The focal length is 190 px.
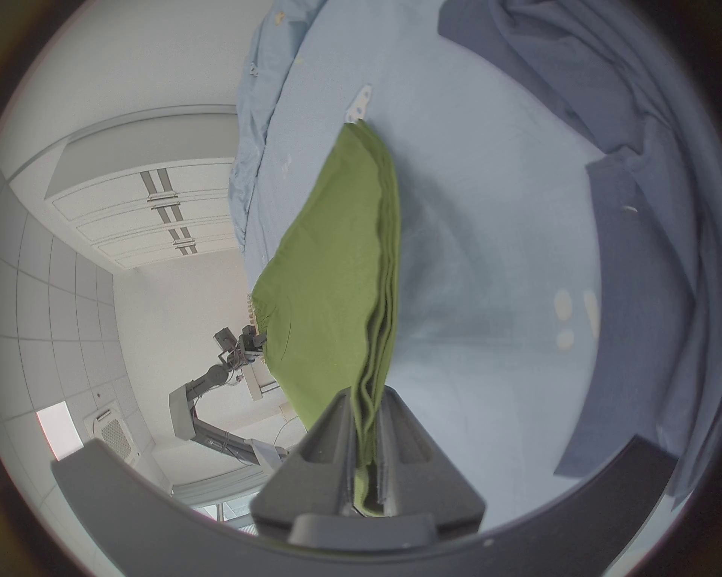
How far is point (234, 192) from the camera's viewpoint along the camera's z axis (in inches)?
29.91

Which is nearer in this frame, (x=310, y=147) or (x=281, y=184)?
(x=310, y=147)

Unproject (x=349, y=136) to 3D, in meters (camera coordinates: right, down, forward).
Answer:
(-0.009, -0.134, 0.143)

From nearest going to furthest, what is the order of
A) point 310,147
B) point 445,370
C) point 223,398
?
1. point 445,370
2. point 310,147
3. point 223,398

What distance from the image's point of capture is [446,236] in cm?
12.4

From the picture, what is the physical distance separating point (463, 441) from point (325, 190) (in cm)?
27.0

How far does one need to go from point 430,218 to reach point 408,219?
21 mm

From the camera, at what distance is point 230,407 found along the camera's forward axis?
2829mm

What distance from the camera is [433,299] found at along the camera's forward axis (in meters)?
0.144

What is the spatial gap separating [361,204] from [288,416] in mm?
3703

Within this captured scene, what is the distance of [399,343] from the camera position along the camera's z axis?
0.183m

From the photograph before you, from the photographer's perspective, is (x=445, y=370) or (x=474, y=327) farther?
(x=445, y=370)

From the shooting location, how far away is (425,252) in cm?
14.1

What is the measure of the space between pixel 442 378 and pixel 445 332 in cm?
4.3

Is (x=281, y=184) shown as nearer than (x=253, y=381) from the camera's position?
Yes

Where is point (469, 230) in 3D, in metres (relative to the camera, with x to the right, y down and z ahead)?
(0.069, -0.037, 0.111)

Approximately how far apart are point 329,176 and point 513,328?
0.632 ft

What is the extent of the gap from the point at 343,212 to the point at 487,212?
10.8cm

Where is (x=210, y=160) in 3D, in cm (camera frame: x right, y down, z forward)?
(-95.5, -82.0, 91.1)

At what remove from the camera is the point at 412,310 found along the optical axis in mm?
162

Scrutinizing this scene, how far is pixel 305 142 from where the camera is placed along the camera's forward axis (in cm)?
25.6

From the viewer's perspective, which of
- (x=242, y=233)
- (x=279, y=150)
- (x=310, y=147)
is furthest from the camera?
(x=242, y=233)

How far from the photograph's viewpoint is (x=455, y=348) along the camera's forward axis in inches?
5.31
